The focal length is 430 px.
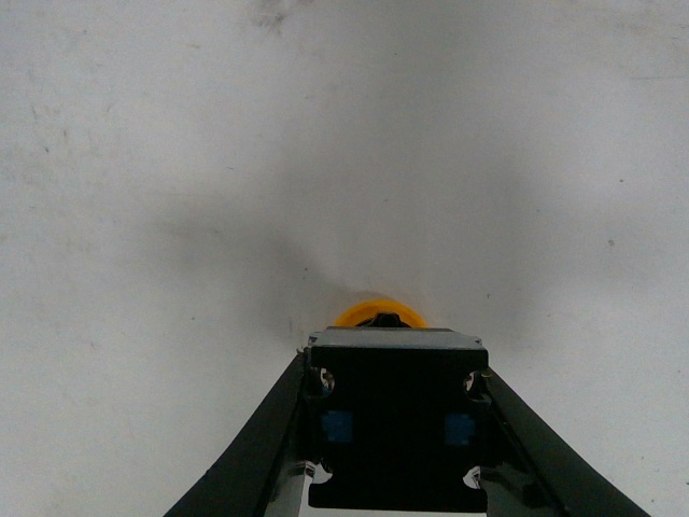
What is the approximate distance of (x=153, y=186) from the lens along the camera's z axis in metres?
0.159

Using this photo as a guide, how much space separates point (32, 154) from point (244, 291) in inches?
3.81

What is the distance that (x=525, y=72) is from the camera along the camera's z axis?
0.508 ft

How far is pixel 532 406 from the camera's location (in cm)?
15.2

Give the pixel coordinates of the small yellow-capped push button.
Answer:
(379, 307)

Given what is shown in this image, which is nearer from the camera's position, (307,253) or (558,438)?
(558,438)

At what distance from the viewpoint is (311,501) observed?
8.1cm

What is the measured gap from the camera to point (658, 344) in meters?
0.151

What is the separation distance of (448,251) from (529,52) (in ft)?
0.258

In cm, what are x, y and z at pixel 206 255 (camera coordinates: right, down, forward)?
(-5.1, -0.3, 15.7)

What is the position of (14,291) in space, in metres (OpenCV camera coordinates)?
(-0.125, 0.010, 0.160)

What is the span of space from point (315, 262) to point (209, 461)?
0.271 feet

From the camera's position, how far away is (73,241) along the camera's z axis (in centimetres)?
16.0

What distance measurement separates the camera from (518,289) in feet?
0.502

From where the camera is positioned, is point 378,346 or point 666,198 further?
point 666,198

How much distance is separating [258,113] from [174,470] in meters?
0.135

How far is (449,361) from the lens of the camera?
79 millimetres
